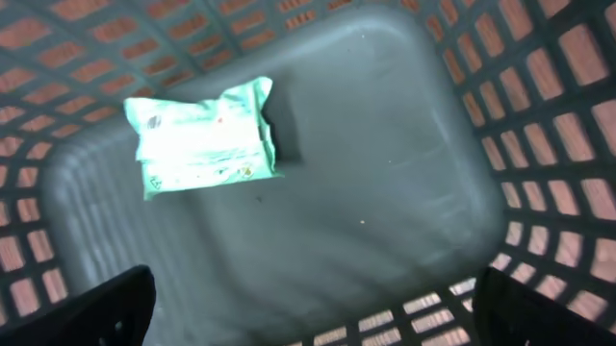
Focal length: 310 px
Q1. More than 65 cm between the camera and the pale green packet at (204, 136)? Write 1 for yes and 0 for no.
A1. 0

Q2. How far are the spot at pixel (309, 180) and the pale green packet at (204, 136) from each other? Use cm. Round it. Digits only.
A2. 10

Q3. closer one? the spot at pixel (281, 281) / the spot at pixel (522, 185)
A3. spot at pixel (522, 185)

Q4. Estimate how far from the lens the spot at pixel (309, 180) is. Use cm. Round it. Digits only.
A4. 28

